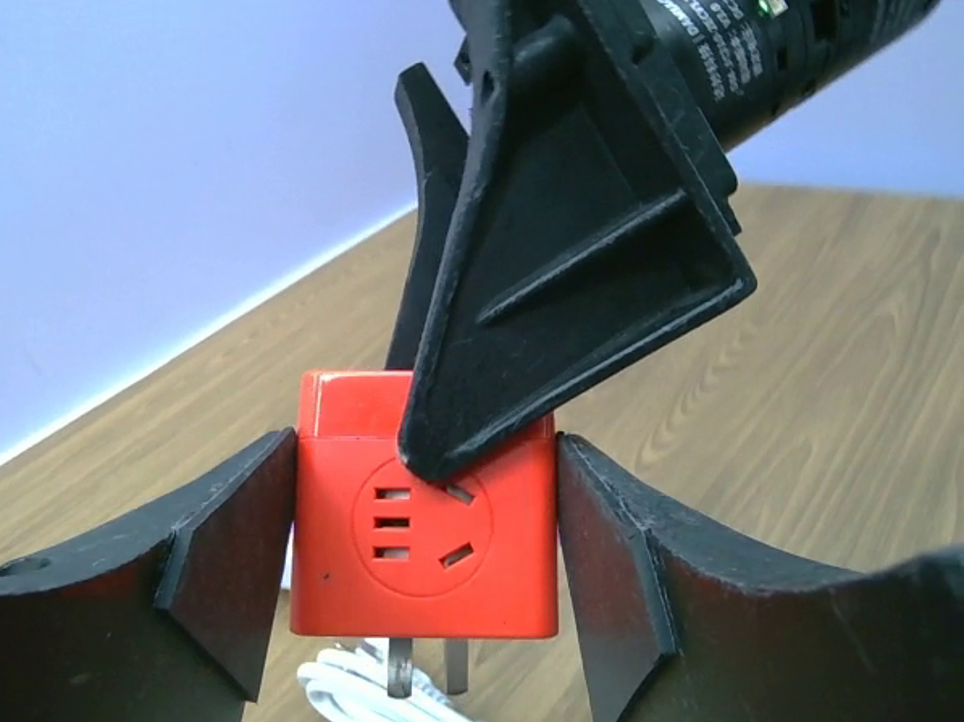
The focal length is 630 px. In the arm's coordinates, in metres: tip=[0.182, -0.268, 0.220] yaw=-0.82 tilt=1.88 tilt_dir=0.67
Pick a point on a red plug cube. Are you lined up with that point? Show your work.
Red plug cube: at (402, 556)
Where the gripper would land, going straight down: (427, 444)
Gap right in the image: about -0.008 m
Gap up in the image: about -0.022 m
Image right, in the arm's axes = (cos(yaw), sin(yaw)) = (cos(-0.82), sin(-0.82)) = (0.682, -0.731)
Image up, in the arm's axes = (-sin(yaw), cos(yaw)) = (0.731, 0.682)
Move = gap right * image right + gap up * image up = -0.008 * (0.682, -0.731) + (-0.022) * (0.731, 0.682) = (-0.022, -0.009) m
Target = tip + move = (0.182, -0.268) + (-0.022, -0.009) = (0.160, -0.277) m
Distance to move = sqrt((-0.022)^2 + (-0.009)^2) = 0.024 m
Lined up (within 0.02 m)? 0.024 >= 0.02, so no
